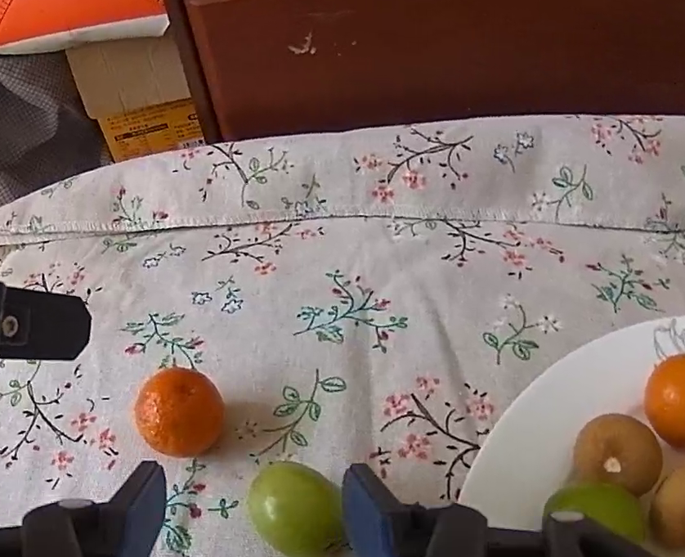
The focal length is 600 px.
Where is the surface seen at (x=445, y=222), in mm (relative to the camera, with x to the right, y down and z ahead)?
(54, -29, 312)

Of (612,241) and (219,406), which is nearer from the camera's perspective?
(219,406)

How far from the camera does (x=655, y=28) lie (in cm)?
28.3

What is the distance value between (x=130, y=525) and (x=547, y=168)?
0.903ft

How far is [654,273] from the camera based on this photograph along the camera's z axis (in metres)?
0.269

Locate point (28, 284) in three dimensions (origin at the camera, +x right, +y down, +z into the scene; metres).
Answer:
(-0.177, 0.001, 0.312)

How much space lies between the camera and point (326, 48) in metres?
0.318

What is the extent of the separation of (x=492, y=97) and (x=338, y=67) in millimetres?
87

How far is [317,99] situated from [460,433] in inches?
8.27

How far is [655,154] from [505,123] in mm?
85

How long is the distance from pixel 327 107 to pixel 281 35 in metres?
0.050

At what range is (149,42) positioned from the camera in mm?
436

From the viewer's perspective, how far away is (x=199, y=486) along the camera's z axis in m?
0.206

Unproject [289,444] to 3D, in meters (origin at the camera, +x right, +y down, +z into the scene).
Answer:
(-0.019, 0.061, 0.217)

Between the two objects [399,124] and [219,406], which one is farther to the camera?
[399,124]

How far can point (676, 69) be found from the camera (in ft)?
0.972

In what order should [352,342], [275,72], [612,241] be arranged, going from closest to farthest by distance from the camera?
[352,342]
[612,241]
[275,72]

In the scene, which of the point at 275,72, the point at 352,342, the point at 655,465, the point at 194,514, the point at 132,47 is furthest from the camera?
the point at 132,47

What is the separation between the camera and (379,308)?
26.5 cm

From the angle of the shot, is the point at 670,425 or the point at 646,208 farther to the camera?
the point at 646,208

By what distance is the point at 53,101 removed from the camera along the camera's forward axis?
1.545 feet

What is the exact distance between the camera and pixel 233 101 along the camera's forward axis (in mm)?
346

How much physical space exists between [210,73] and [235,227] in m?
0.095
